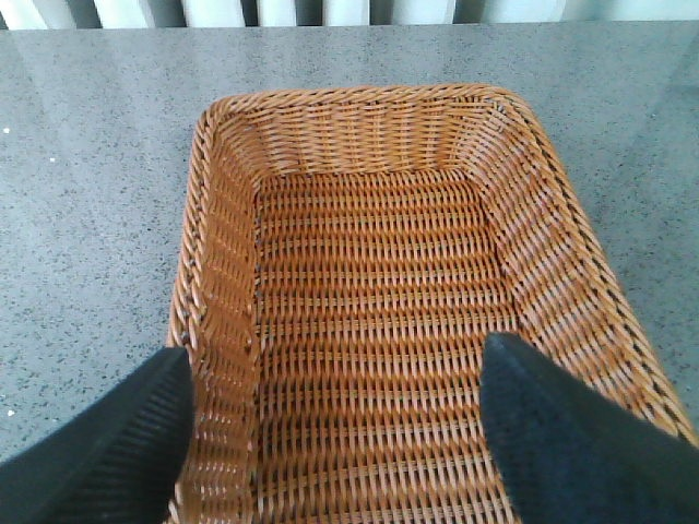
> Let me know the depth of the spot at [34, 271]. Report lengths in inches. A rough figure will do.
The spot at [34, 271] sits 15 inches from the camera.
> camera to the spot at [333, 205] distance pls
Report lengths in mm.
The depth of the spot at [333, 205] is 404 millimeters.
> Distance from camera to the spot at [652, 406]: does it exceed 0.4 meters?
No
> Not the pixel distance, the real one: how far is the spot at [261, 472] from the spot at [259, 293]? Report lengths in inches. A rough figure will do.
The estimated distance from the spot at [259, 293] to the spot at [261, 472] is 4 inches.
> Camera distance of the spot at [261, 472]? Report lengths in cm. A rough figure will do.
The distance between the lens and the spot at [261, 472] is 28 centimeters.
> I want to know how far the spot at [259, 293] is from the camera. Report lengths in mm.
The spot at [259, 293] is at a depth of 354 millimeters.
